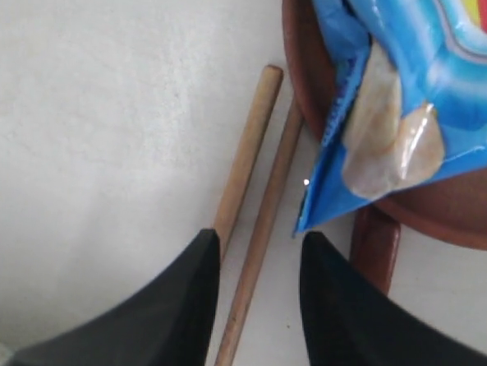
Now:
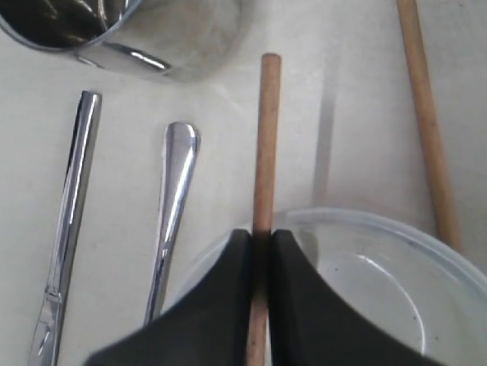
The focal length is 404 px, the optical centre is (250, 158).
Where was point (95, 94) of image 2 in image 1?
out of view
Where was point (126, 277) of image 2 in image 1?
out of view
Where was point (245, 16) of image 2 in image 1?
out of view
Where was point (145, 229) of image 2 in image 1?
out of view
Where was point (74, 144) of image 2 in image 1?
out of view
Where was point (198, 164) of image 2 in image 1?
out of view
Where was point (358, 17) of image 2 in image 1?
[58, 69]
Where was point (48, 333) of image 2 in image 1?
out of view
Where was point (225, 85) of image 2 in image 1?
out of view
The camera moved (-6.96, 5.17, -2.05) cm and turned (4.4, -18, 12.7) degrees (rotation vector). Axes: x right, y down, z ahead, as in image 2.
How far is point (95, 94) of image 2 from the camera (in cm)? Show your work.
In image 1: out of view, so can't triangulate
Depth by eye ≈ 21.4 cm
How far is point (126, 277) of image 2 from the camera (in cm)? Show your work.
In image 1: out of view, so can't triangulate
Depth by eye ≈ 21.5 cm
